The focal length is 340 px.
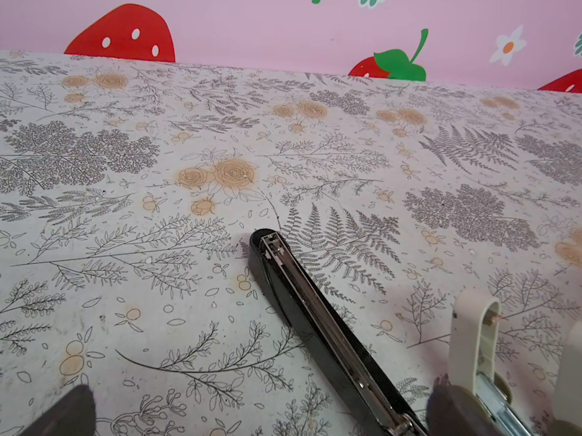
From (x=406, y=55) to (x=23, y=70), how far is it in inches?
22.48

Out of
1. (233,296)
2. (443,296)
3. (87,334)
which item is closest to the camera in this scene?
(87,334)

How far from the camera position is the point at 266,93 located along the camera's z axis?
1.511ft

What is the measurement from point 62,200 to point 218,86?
253 mm

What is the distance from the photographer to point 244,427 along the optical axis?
192 mm

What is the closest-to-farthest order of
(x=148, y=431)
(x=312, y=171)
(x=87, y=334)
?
1. (x=148, y=431)
2. (x=87, y=334)
3. (x=312, y=171)

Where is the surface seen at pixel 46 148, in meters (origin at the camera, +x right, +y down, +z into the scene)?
(-0.236, -0.063, 0.307)

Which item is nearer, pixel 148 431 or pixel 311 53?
pixel 148 431

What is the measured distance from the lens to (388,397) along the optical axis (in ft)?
0.64

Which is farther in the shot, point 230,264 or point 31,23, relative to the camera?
point 31,23

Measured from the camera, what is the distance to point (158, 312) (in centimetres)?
22.5

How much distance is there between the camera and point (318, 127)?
1.401 feet

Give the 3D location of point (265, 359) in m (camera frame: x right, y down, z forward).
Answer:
(-0.017, 0.085, 0.220)

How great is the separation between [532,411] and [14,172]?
43.2cm

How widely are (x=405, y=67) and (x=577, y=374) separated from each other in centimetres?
52.2

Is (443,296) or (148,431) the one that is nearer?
(148,431)

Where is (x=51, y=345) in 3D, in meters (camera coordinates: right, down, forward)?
(-0.145, 0.072, 0.197)

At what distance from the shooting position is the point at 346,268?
28.3 cm

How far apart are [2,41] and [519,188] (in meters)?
0.69

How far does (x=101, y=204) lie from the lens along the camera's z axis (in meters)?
0.28

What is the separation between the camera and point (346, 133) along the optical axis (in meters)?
0.43

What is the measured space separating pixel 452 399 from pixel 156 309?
191mm

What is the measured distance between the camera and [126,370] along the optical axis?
197 millimetres
